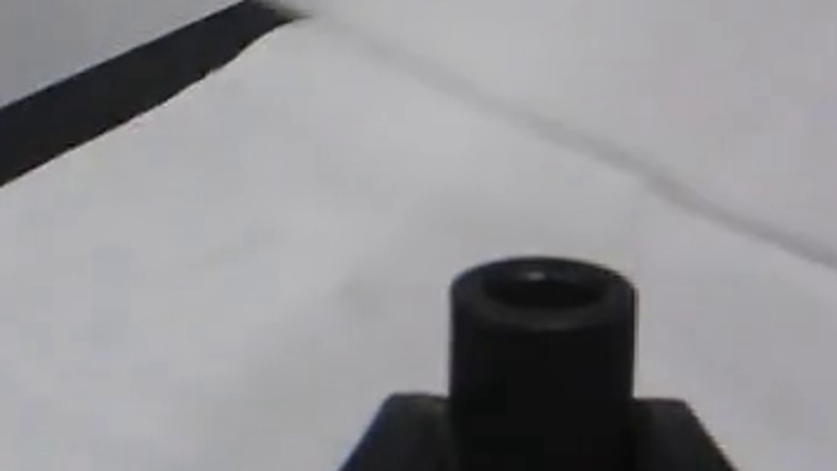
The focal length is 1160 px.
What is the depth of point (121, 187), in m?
0.592
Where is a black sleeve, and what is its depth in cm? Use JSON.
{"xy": [543, 354], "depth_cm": 9.9}
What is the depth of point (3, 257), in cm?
53.4
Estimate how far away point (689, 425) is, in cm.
10.8
